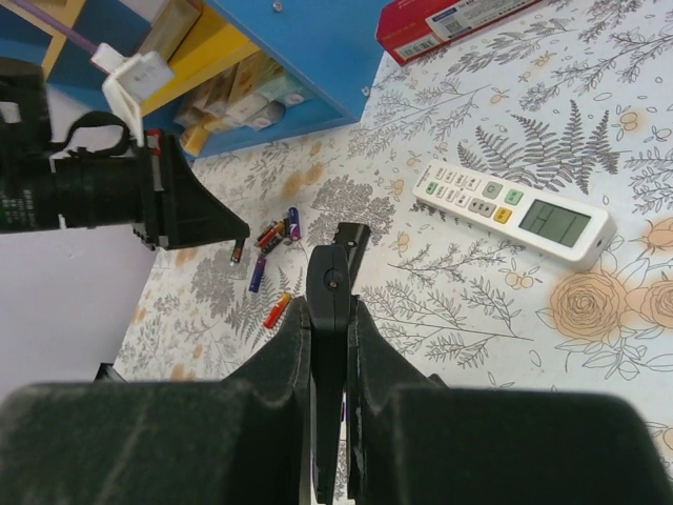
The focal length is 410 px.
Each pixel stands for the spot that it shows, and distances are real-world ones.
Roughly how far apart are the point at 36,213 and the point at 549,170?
0.367 meters

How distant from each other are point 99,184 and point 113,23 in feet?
1.920

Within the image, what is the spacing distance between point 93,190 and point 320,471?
291 mm

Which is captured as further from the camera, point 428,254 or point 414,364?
point 428,254

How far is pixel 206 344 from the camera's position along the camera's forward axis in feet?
1.745

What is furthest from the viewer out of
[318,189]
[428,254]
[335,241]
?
[318,189]

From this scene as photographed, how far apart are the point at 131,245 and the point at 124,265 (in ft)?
0.131

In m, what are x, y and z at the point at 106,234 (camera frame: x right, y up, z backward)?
(-0.422, 0.042, -0.752)

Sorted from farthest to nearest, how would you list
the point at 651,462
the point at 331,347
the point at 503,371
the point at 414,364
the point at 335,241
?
the point at 335,241, the point at 414,364, the point at 503,371, the point at 331,347, the point at 651,462

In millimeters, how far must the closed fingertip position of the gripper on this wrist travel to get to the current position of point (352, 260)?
232

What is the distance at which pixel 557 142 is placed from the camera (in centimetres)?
28.8

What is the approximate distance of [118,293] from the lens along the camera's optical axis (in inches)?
30.38

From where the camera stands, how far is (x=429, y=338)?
12.06 inches

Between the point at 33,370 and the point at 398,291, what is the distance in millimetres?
688

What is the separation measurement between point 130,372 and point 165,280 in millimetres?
160

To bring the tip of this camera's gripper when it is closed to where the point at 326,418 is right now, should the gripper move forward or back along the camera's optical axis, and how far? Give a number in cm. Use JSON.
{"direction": "back", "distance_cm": 3.3}

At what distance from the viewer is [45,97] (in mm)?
278

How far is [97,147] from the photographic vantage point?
73.6cm

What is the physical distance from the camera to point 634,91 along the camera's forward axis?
0.264m

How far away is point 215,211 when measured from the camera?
14.80 inches

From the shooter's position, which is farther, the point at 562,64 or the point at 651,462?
the point at 562,64

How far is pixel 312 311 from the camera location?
0.118 m

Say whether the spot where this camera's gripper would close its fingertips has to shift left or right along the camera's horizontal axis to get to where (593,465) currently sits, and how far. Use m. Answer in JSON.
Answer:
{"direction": "right", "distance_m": 0.021}

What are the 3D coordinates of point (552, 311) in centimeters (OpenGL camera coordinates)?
(13.3, -3.4, -25.2)

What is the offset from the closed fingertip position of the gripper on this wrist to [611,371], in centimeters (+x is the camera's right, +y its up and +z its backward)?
(15.0, -4.3, -7.1)

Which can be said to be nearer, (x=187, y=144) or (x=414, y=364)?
(x=414, y=364)

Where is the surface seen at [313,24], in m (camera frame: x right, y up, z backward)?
(-0.023, 0.234, -0.413)
